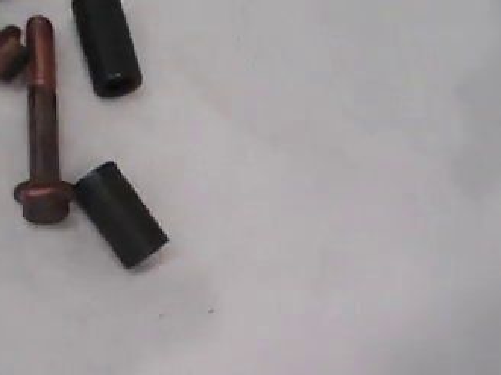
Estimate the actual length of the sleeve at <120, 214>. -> 4 cm or so.
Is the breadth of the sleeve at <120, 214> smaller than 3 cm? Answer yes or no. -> yes
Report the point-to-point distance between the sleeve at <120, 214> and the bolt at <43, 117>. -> Around 4 cm.
